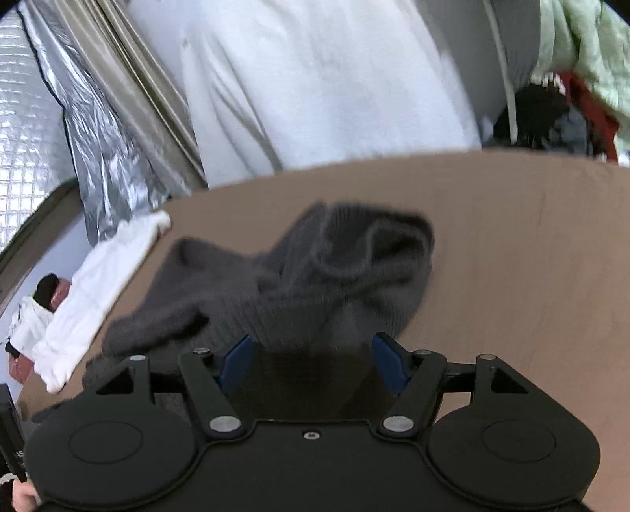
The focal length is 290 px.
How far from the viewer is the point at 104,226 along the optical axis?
100.9 centimetres

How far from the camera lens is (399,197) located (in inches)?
11.87

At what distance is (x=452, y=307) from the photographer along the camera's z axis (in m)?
0.188

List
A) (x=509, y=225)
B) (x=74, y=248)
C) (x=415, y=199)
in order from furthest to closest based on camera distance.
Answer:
(x=74, y=248) > (x=415, y=199) > (x=509, y=225)

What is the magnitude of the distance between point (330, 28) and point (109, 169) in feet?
3.407

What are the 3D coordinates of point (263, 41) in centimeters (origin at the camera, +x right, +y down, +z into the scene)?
(-11.4, -57.6, 54.8)

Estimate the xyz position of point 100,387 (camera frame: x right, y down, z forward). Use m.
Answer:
(-0.062, 0.034, 0.065)

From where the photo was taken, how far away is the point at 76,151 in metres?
0.864

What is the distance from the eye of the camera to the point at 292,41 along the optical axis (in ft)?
1.742

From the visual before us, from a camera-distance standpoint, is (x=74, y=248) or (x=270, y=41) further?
(x=74, y=248)

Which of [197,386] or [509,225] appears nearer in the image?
[197,386]

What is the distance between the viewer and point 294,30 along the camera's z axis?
0.512 m

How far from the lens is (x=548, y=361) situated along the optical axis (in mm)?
126

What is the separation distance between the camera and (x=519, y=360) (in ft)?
0.451

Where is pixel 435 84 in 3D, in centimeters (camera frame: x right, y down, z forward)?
(26.8, -40.1, 48.3)

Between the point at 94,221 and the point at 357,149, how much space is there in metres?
1.093

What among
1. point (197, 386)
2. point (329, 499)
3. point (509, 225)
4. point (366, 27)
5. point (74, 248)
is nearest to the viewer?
point (329, 499)

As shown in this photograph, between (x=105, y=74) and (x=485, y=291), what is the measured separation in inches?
58.94

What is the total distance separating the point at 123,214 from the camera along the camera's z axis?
1.052 meters

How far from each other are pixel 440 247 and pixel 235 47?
73.7 cm

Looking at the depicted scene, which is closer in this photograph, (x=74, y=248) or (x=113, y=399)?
(x=113, y=399)

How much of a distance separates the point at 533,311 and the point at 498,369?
0.117 metres

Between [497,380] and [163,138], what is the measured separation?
4.533 ft
